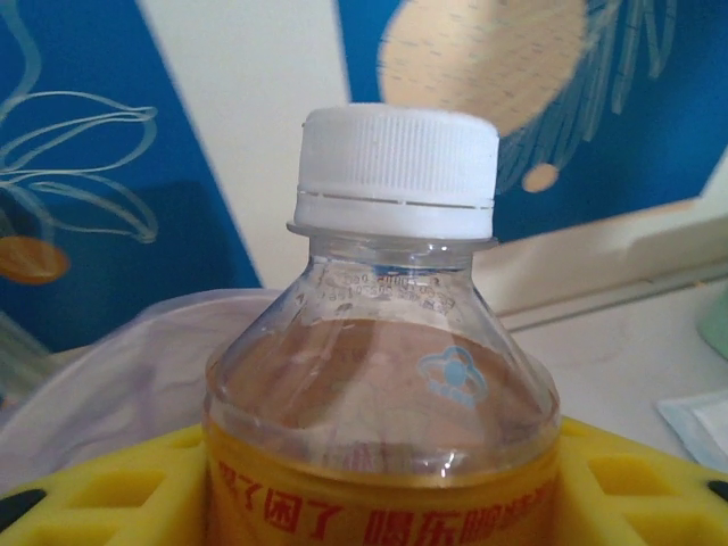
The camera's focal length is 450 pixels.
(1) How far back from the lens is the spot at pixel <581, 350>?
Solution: It's about 56.7 cm away.
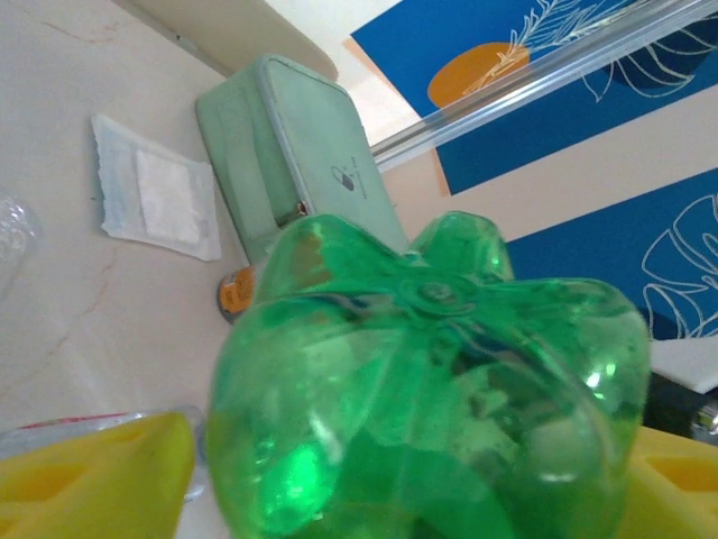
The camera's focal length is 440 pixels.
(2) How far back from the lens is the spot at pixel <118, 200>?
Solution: It's about 31.8 cm away.
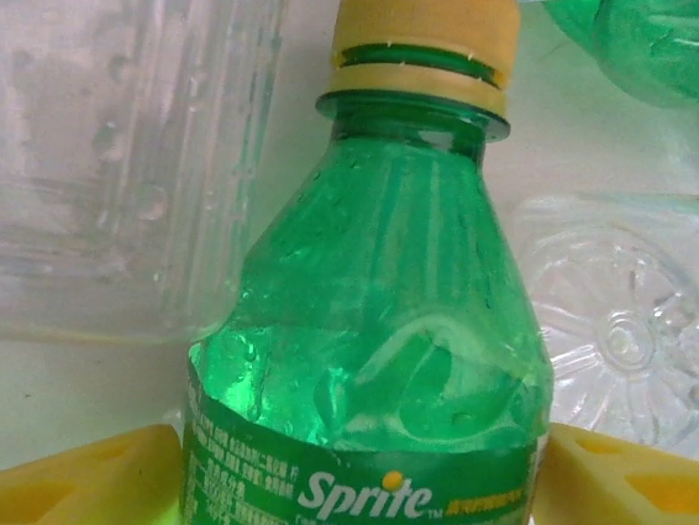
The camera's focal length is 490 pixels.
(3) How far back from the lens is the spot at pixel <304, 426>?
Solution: It's about 6.3 cm away.
